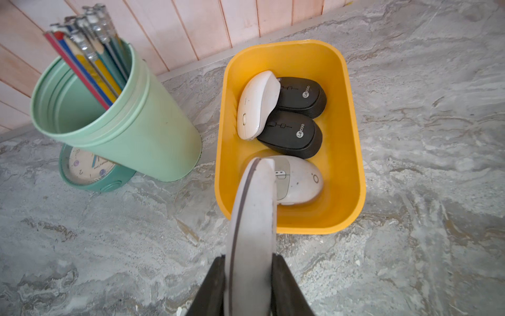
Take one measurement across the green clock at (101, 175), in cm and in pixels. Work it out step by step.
True span ≈ 10.6 cm
Opposite edges: (58, 161), (125, 183)
Span in the image = √((125 - 58)² + (183 - 161)²) = 71 px
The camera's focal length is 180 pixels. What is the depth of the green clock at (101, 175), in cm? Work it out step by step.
Distance = focal length × true span / span in the image = 180 × 10.6 / 71 = 26.9 cm
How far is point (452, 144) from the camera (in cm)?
23.9
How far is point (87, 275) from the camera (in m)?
0.258
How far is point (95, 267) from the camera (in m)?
0.260
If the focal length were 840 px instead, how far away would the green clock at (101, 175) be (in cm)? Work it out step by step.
Distance = focal length × true span / span in the image = 840 × 10.6 / 71 = 125.4 cm
